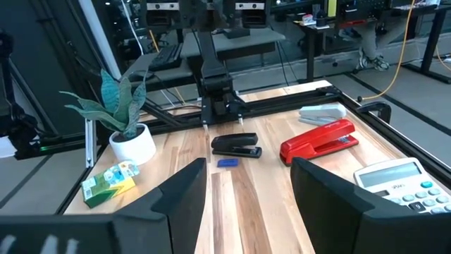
1. Grasp planning: width of the red stapler? Report lengths in cm. No need to be exact.
approx. 6 cm
2. Length of the red stapler (longest side)? Report lengths in cm. No need to be exact.
approx. 17 cm
